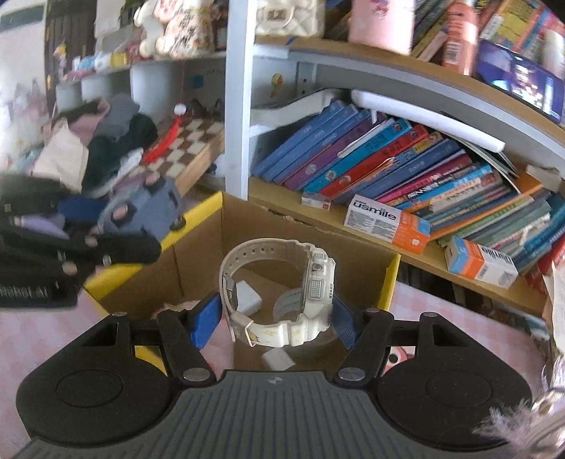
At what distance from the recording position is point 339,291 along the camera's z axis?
31.9 cm

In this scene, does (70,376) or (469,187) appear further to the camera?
(469,187)

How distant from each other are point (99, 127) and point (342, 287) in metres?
0.57

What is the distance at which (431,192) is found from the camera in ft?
1.24

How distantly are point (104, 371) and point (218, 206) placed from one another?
30.1 centimetres

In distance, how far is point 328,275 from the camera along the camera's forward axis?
12.7 cm

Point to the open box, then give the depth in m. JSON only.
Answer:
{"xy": [197, 254], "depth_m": 0.338}

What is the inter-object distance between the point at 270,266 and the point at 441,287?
0.38 metres

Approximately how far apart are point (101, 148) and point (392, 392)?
609mm

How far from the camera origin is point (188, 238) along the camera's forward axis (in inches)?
12.08

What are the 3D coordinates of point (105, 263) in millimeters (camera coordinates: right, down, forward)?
(-82, 14, 110)

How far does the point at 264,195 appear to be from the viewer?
0.50m

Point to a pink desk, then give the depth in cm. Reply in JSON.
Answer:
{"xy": [459, 318], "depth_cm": 32.8}

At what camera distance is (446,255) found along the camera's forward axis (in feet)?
1.24

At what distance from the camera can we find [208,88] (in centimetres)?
72.7

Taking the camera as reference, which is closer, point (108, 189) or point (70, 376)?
point (70, 376)

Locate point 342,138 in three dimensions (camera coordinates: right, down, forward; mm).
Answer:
(119, -165, 420)

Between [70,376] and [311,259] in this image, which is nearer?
[70,376]

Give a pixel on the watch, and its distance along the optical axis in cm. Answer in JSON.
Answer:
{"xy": [283, 297], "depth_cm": 29.8}

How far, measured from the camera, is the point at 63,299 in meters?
0.08
